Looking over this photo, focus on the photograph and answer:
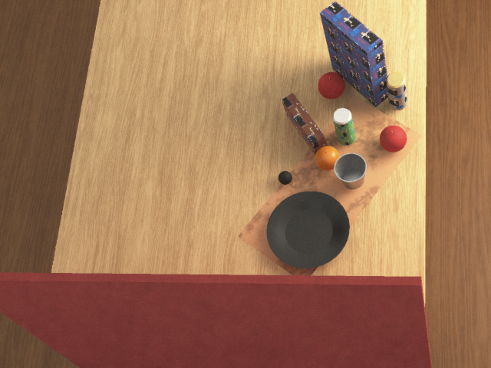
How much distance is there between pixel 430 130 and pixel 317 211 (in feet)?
3.399

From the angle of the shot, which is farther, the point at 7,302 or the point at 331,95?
the point at 331,95

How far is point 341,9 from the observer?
100.61 inches

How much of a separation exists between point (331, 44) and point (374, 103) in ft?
0.699

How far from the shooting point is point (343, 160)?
2612 millimetres

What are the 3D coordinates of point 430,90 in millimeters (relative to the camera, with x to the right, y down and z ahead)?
(706, -360, 3566)

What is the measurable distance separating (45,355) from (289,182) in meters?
1.308

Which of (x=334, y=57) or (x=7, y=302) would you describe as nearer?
(x=7, y=302)

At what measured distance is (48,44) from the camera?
4.051 metres

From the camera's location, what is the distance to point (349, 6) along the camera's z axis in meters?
2.906

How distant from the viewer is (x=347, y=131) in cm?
262.1

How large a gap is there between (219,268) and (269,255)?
147 millimetres

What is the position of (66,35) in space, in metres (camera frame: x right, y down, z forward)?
(-0.779, -0.646, 4.052)

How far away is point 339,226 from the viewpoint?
258.0cm

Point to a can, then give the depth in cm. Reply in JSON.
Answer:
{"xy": [344, 126], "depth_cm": 259.4}

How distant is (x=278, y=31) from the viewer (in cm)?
292.1

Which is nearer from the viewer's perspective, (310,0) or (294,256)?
(294,256)

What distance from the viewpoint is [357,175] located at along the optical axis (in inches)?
104.11
